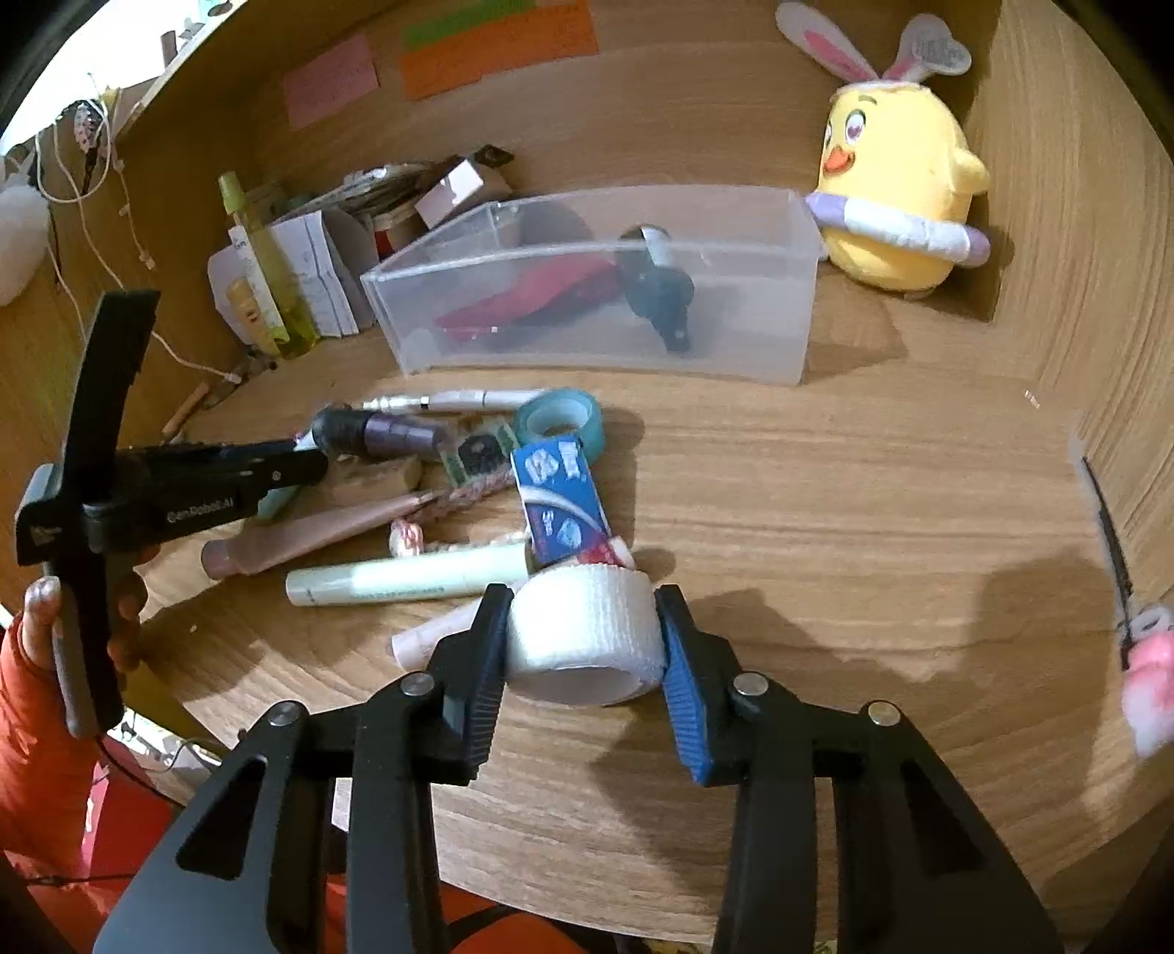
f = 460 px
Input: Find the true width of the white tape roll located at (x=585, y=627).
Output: Close to 3.4 cm.
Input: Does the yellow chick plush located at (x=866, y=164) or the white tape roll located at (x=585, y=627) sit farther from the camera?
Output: I think the yellow chick plush.
